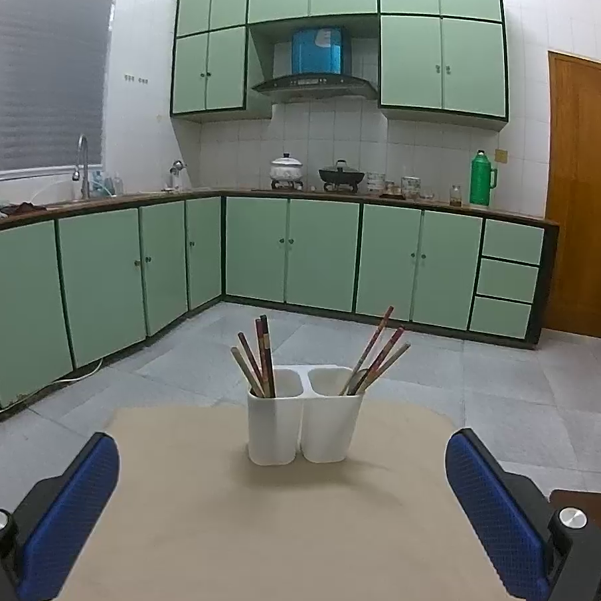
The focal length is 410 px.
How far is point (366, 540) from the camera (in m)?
0.407
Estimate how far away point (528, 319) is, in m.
2.093
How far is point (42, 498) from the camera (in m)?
0.080
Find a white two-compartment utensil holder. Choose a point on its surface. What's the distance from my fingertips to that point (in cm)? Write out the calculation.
Where the fingertips would meet: at (280, 422), depth ≈ 13.1 cm
White two-compartment utensil holder: at (309, 417), depth ≈ 50.9 cm
Forward = object depth − fingertip depth = 50.9 − 13.1 = 37.8 cm
Right of the fingertips ≈ 3.6 cm
Down from the fingertips ≈ 9.4 cm
Distance = √(forward² + right² + down²) = √(37.8² + 3.6² + 9.4²) = 39.1 cm
